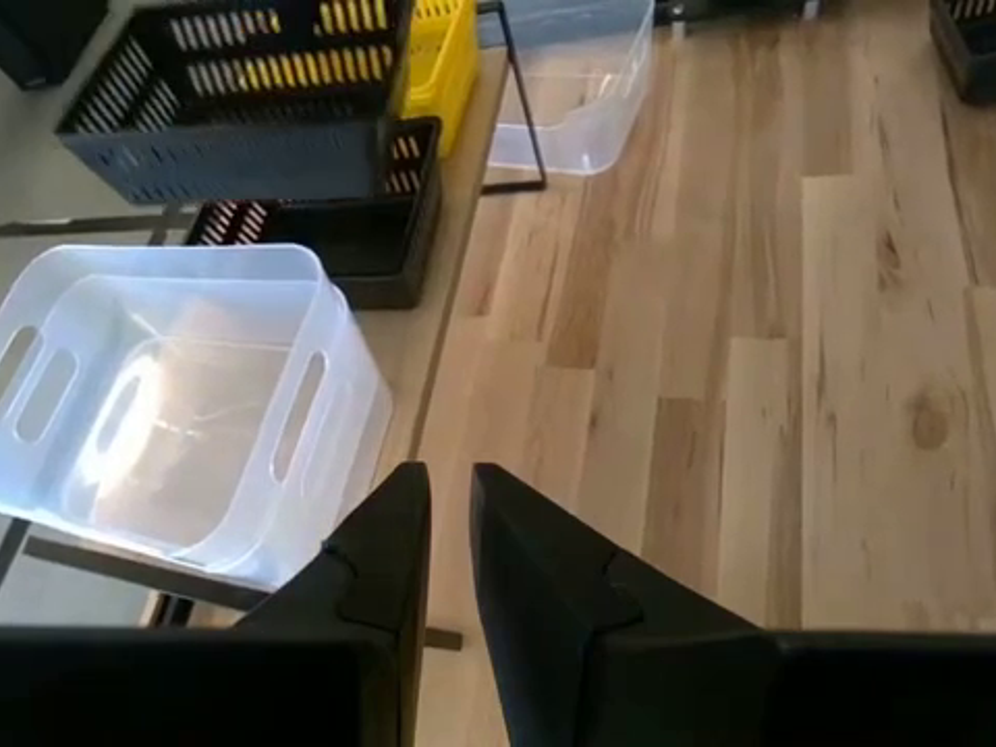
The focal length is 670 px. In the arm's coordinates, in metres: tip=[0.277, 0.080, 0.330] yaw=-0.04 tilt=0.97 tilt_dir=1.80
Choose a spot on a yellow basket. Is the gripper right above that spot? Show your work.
Yellow basket: at (447, 81)
Going straight down, the gripper lands at: (641, 719)
Error right in the picture ≈ -0.033 m
Error up in the picture ≈ 0.329 m
Picture right, in the arm's axes = (cos(yaw), sin(yaw)) = (cos(-0.04), sin(-0.04)) = (0.999, -0.040)
Picture up, in the arm's axes = (-sin(yaw), cos(yaw)) = (0.040, 0.999)
Move = error right · picture right + error up · picture up = -0.033 · (0.999, -0.040) + 0.329 · (0.040, 0.999) = (-0.020, 0.330) m
Target = tip + move = (0.277, 0.080) + (-0.020, 0.330) = (0.257, 0.410) m
Length of the move = √((-0.020)² + 0.330²) = 0.331 m
Lined up (within 0.02 m)? 0.331 ≥ 0.02, so no
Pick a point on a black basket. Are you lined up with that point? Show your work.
Black basket: at (368, 235)
Going straight down, the gripper lands at: (641, 719)
Error right in the picture ≈ -0.106 m
Error up in the picture ≈ 0.272 m
Picture right, in the arm's axes = (cos(yaw), sin(yaw)) = (cos(-0.04), sin(-0.04)) = (0.999, -0.040)
Picture up, in the arm's axes = (-sin(yaw), cos(yaw)) = (0.040, 0.999)
Move = error right · picture right + error up · picture up = -0.106 · (0.999, -0.040) + 0.272 · (0.040, 0.999) = (-0.095, 0.276) m
Target = tip + move = (0.277, 0.080) + (-0.095, 0.276) = (0.182, 0.356) m
Length of the move = √((-0.095)² + 0.276²) = 0.292 m
Lined up (within 0.02 m)? 0.292 ≥ 0.02, so no
